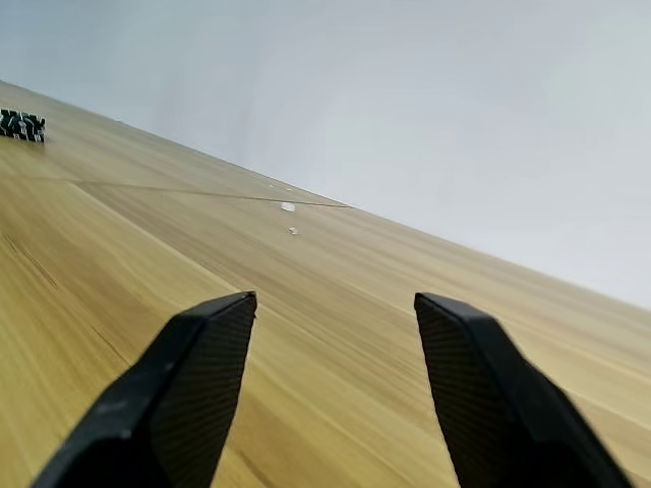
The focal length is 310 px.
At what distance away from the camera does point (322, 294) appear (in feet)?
0.946

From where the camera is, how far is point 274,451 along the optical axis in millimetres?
136

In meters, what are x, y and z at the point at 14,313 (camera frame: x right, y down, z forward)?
(-0.176, 0.027, 0.169)

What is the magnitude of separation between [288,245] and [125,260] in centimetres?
17.5

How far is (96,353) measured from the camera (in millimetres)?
159

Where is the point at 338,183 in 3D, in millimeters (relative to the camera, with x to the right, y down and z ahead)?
(15, -189, 711)

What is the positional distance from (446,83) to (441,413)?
67.9 centimetres

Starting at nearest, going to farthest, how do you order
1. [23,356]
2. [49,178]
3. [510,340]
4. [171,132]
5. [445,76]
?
1. [510,340]
2. [23,356]
3. [49,178]
4. [445,76]
5. [171,132]

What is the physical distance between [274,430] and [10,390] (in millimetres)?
115

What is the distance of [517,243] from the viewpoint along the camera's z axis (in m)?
0.630

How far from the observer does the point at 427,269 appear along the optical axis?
454mm

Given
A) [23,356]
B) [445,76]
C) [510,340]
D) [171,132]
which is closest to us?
[510,340]

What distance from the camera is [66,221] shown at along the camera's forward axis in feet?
0.930

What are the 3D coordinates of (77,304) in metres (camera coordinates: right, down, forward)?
(-0.156, 0.024, 0.189)

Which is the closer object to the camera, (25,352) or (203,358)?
(203,358)

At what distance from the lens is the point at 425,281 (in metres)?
0.396

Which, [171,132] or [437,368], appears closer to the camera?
[437,368]

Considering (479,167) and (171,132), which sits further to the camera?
(171,132)

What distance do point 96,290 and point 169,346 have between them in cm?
18.9

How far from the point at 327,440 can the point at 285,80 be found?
2.460ft

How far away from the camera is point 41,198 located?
12.23 inches

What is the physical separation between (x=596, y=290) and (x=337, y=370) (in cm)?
63.1

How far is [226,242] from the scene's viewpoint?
13.24 inches
